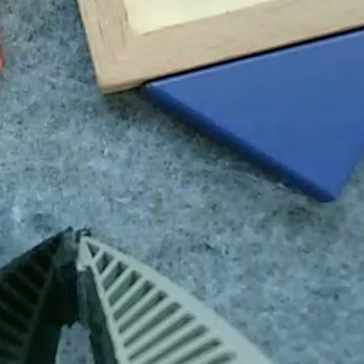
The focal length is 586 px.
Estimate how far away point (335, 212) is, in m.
0.131
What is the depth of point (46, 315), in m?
0.105
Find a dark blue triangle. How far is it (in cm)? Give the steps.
Location: (299, 103)
Opposite edges: (288, 46), (327, 200)
Size in the image = sqrt((327 - 288)^2 + (200 - 46)^2) = 159 px
Physical size ≈ 3.3 cm
Depth = focal length * physical size / size in the image = 586 * 3.3 / 159 = 12.2 cm
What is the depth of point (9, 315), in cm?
9.9
